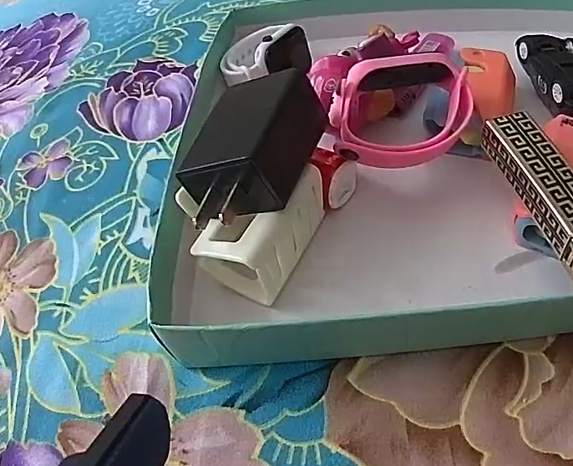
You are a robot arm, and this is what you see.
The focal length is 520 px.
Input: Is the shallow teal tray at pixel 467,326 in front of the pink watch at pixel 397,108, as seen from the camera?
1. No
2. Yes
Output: 2. Yes
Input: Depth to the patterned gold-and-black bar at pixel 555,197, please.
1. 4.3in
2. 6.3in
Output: 2. 6.3in
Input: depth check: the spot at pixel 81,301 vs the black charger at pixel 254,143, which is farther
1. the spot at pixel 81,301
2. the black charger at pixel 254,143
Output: 1. the spot at pixel 81,301
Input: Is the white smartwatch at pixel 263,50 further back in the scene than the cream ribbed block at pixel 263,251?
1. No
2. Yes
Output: 2. Yes
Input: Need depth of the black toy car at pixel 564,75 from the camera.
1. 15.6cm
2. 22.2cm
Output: 2. 22.2cm
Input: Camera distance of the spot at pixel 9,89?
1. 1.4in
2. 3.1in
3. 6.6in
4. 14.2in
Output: 4. 14.2in
